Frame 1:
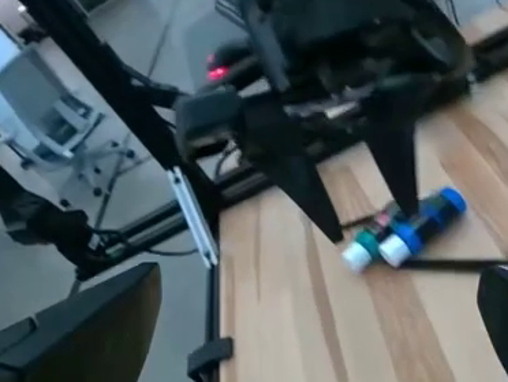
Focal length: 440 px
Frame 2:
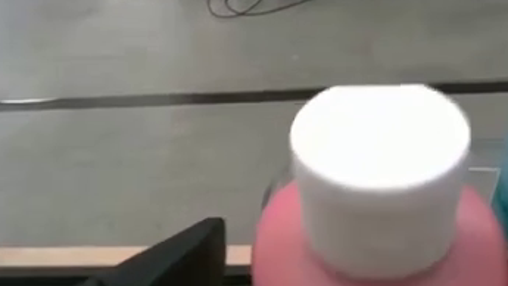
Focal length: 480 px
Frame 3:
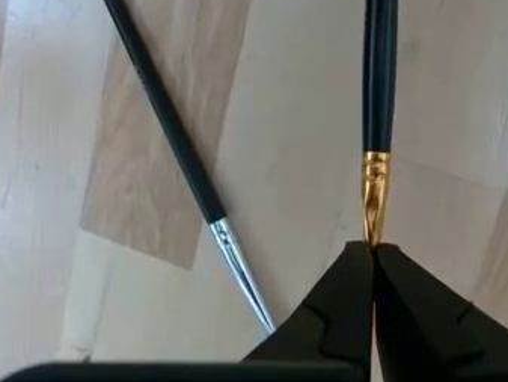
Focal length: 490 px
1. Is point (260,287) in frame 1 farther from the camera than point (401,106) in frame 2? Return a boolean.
True
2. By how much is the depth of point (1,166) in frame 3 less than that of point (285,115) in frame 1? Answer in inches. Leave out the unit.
1.7
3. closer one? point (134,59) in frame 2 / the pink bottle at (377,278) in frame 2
pink bottle at (377,278) in frame 2
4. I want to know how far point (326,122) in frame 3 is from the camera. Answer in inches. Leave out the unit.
5.7
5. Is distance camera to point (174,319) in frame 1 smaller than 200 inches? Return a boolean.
True
